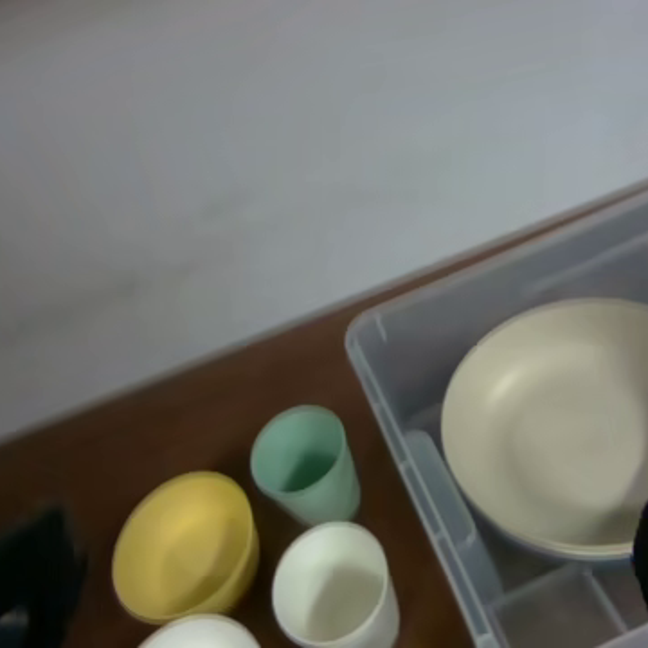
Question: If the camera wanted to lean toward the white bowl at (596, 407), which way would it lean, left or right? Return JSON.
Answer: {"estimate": "right"}

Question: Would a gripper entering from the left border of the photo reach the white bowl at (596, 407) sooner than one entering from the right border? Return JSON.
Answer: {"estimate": "no"}

